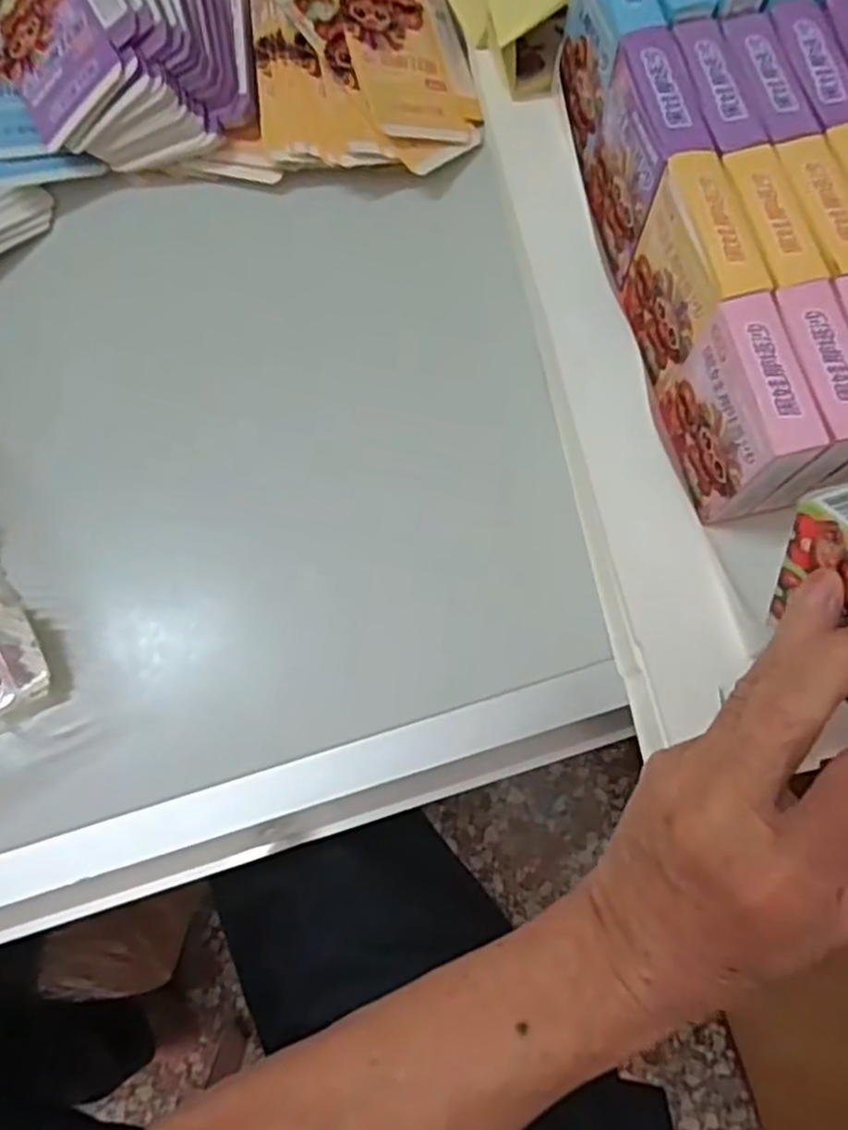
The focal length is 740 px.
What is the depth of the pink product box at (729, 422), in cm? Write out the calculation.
Endpoints: (720, 302), (791, 480)
True size ~ 8.2 cm
Size in the image = sqrt((791 - 720)**2 + (480 - 302)**2) = 192 px
Distance from the camera = focal length * true size / size in the image = 740 * 8.2 / 192 = 31.6 cm
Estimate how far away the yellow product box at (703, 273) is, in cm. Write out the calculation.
Endpoints: (709, 152), (651, 378)
True size ~ 10.5 cm
Size in the image = sqrt((709 - 651)**2 + (378 - 152)**2) = 233 px
Distance from the camera = focal length * true size / size in the image = 740 * 10.5 / 233 = 33.3 cm
